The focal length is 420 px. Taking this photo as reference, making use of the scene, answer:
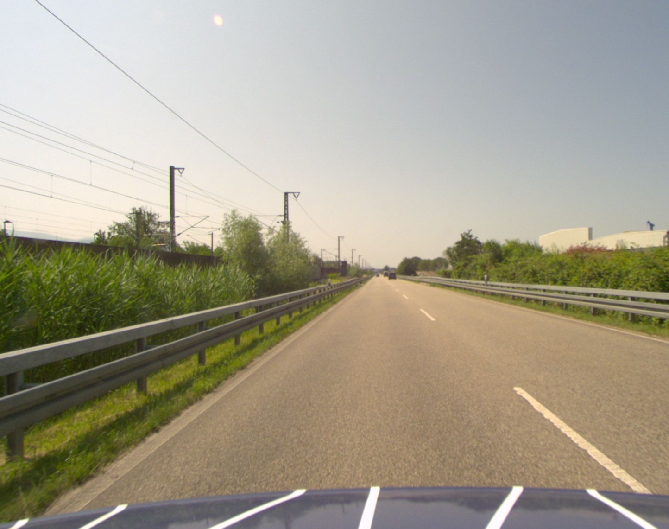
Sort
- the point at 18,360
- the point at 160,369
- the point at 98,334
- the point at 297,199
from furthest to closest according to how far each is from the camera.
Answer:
the point at 297,199 > the point at 98,334 > the point at 18,360 > the point at 160,369

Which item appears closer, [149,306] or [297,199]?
[149,306]

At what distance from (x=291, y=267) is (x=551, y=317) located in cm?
1359

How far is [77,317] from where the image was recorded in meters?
7.68

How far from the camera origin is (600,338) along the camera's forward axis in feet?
29.9

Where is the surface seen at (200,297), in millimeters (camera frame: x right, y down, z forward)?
(-3680, 958, 12361)

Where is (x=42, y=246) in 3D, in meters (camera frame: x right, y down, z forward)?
(-8.56, -0.51, 13.59)

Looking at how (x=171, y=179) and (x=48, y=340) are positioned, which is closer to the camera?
(x=48, y=340)

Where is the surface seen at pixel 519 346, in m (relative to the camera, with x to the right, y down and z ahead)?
(4.03, 1.76, 8.66)

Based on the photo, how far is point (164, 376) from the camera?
5906 millimetres

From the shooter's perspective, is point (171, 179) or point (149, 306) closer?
point (149, 306)

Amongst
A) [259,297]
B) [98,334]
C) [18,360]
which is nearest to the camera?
[18,360]

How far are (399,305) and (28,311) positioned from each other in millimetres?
16013

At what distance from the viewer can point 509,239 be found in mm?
32926

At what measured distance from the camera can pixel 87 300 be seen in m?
7.62

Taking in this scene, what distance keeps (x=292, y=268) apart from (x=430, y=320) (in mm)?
10354

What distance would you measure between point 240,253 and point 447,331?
38.7 ft

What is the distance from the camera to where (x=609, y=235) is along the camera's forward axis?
2684 inches

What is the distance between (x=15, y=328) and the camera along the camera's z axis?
19.9ft

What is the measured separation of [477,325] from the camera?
12112 mm

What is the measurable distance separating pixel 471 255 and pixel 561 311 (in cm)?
1982

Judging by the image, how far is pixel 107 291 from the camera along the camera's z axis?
8.54 meters

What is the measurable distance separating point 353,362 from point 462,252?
3341 centimetres
